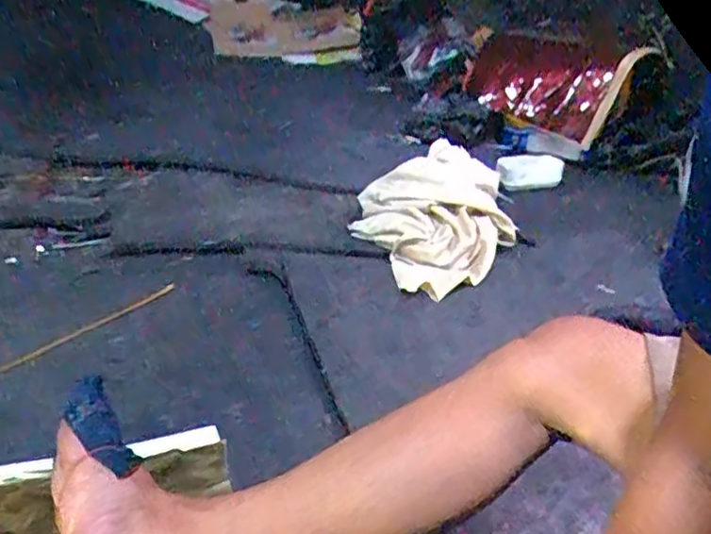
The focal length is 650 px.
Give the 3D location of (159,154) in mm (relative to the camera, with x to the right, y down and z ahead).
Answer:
(-211, -122, 702)

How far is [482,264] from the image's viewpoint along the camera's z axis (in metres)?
0.99

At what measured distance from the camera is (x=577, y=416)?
1.624 ft

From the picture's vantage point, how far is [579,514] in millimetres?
641

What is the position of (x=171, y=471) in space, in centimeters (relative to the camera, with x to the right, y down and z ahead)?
(-17.5, 19.4, 61.7)

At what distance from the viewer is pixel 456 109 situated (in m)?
1.40

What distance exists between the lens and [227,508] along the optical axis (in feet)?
1.70

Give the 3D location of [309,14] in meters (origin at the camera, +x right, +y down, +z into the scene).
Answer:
(-0.154, -0.847, 2.182)

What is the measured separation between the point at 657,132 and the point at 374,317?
78.2 cm

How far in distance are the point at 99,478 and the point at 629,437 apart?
0.42m

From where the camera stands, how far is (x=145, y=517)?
515 millimetres

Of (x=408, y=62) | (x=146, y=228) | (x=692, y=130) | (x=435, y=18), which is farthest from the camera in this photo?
(x=435, y=18)

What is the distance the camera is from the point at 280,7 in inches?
86.71

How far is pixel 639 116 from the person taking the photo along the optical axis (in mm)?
1313

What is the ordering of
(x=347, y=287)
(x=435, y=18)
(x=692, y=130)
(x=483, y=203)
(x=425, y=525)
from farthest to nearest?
1. (x=435, y=18)
2. (x=692, y=130)
3. (x=483, y=203)
4. (x=347, y=287)
5. (x=425, y=525)

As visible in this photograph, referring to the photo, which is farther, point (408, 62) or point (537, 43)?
point (408, 62)

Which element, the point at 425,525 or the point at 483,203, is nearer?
the point at 425,525

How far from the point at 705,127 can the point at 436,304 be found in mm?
749

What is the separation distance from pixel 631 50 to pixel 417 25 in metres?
0.90

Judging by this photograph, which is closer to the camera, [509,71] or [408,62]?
[509,71]

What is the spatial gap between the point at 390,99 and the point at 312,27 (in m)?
0.51

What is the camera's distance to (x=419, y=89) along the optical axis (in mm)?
1827

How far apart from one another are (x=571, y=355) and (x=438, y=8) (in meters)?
1.80
